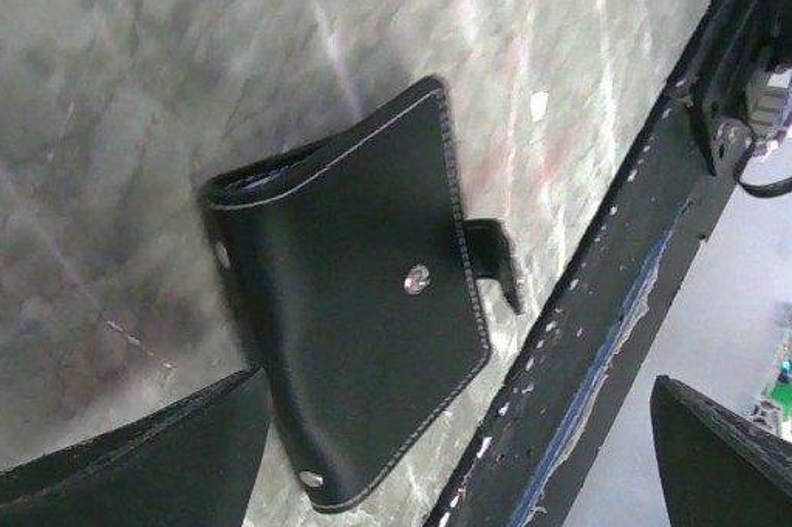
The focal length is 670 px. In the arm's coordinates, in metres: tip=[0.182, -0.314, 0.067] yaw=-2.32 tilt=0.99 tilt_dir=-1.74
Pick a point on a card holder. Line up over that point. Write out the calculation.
Card holder: at (353, 252)
Spot straight below the gripper: (333, 337)
Offset right in the image ≈ 0.008 m
Offset up in the image ≈ 0.021 m
Image right, in the arm's axes = (cos(yaw), sin(yaw)) = (cos(-2.32), sin(-2.32)) = (-0.681, -0.732)
Image up, in the arm's axes = (-sin(yaw), cos(yaw)) = (0.732, -0.681)
Move = offset right × image right + offset up × image up = 0.008 × (-0.681, -0.732) + 0.021 × (0.732, -0.681) = (0.010, -0.020) m
Target = tip + move = (0.182, -0.314) + (0.010, -0.020) = (0.192, -0.334) m
Length of the move = √(0.010² + (-0.020)²) = 0.022 m
Lined up already (within 0.02 m)? 0.022 ≥ 0.02, so no
